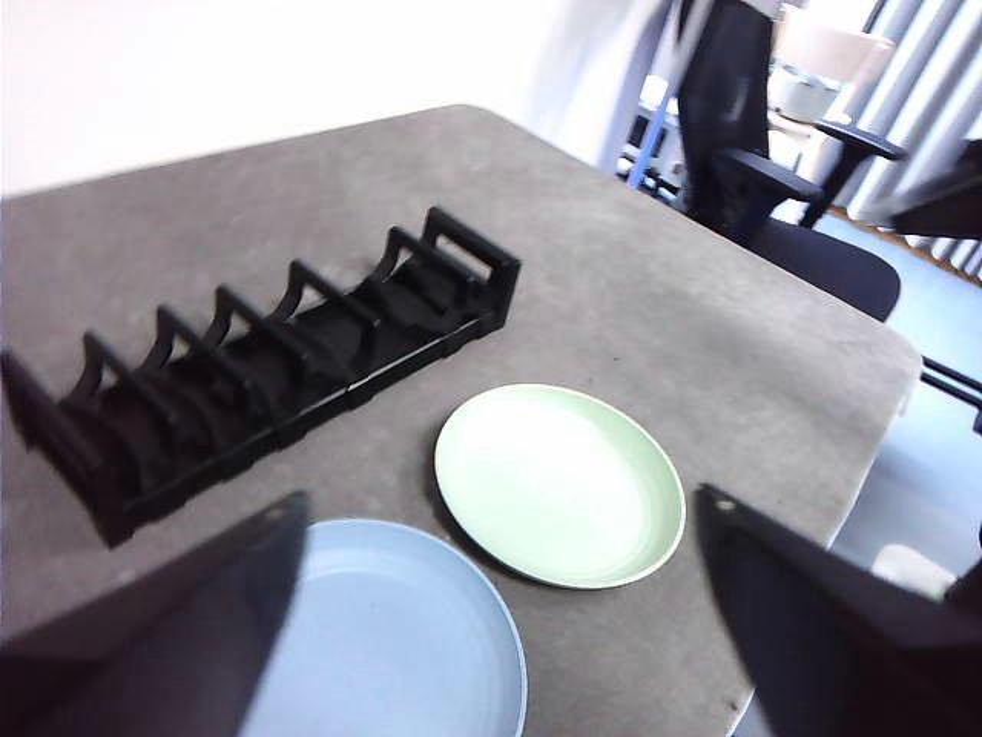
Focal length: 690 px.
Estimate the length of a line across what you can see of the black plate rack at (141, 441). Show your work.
Actual span ≈ 39.8 cm
Edge pixels: (47, 455), (459, 222)
Span in pixels = √((459 - 47)² + (455 - 222)²) = 473 px
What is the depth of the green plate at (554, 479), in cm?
53.3
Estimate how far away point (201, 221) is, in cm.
72.3
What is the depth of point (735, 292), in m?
0.866
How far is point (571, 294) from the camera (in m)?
0.782
